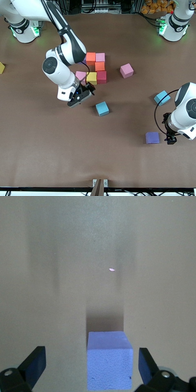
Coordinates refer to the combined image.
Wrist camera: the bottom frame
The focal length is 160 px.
How far from the camera would you say point (x=9, y=213) is?
Its depth is about 236 millimeters.
How far from the camera would you say the purple cube at (x=108, y=360) is?
Its depth is about 202 millimeters.
How far from the camera would you say point (x=54, y=226) is?
Its depth is about 240 millimeters.
